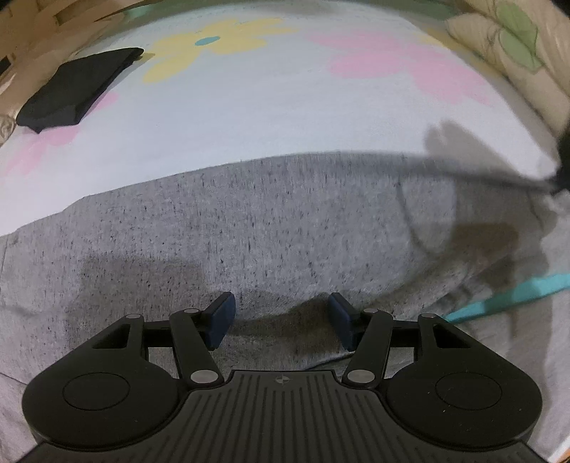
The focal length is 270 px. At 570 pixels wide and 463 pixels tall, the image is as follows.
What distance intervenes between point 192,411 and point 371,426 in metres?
0.04

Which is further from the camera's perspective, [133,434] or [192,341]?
[192,341]

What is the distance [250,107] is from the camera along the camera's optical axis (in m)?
0.25

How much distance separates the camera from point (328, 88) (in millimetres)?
264

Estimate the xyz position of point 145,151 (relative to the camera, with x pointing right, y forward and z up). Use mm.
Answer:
(-133, 234, 92)

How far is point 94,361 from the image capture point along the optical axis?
0.06m

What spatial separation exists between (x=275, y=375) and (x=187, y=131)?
0.25 m

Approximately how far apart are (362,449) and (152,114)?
337 mm

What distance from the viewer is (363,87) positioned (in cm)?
26.5

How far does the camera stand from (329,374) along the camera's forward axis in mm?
62

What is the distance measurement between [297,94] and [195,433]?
29.7cm

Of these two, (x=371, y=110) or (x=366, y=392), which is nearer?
(x=366, y=392)

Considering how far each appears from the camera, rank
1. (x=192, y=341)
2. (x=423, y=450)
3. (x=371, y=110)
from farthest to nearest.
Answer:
(x=371, y=110) → (x=192, y=341) → (x=423, y=450)

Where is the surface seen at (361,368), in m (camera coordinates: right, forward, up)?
(0.022, 0.063, -0.033)

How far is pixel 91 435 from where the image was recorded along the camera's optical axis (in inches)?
1.31

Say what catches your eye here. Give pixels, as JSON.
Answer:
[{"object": "folded black garment", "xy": [75, 93]}]

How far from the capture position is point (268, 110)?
0.25 metres

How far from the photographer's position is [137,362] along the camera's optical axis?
2.43 inches
